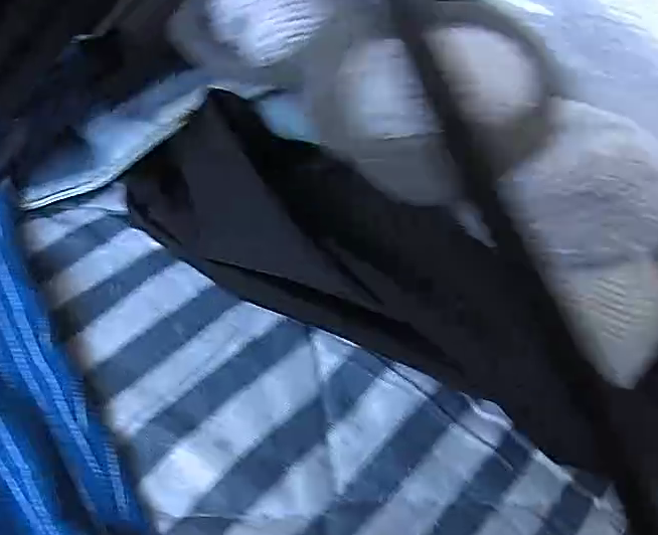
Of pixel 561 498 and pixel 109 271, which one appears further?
pixel 109 271

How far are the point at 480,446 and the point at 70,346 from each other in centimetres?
10.4

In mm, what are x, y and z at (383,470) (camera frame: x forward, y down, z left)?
(136, 45, -13)

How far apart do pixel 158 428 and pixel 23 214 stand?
0.086 m

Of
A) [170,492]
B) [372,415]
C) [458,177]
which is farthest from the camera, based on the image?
[372,415]

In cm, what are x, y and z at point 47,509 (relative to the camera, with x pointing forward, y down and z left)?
(11.0, 4.8, 5.7)

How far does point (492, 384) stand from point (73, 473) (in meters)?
0.099

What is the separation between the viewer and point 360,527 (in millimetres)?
125

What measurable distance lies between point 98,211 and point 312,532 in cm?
11.3

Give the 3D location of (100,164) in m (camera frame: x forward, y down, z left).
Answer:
(0.171, -0.032, 0.064)

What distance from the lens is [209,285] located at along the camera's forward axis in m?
0.164

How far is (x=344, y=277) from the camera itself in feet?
0.490

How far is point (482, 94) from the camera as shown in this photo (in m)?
0.078

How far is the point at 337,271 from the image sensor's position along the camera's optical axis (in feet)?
0.491

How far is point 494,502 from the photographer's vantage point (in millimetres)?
136

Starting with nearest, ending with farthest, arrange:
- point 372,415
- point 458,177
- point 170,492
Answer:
point 458,177, point 170,492, point 372,415

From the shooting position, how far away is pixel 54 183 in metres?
0.173

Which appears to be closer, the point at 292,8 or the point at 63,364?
the point at 292,8

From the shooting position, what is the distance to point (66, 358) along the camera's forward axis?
13.7 centimetres

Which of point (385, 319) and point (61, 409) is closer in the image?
point (61, 409)

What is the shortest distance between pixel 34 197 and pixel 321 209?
8.7 cm

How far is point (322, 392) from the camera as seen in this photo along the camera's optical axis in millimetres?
147

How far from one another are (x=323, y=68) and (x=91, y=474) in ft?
0.309
